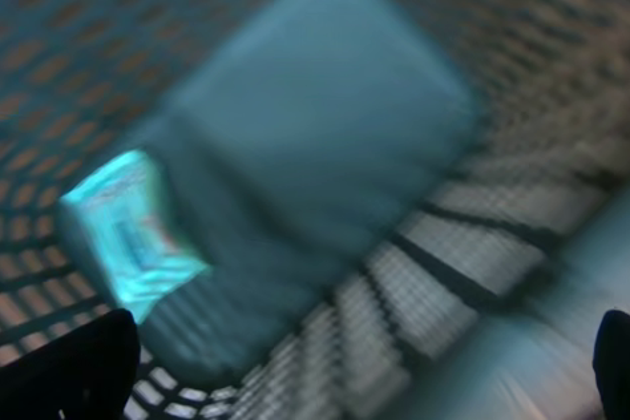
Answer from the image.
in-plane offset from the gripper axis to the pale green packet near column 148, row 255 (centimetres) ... left 17.8, down 14.2
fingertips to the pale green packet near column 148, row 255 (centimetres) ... 32.0
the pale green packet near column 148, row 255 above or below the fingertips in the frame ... above
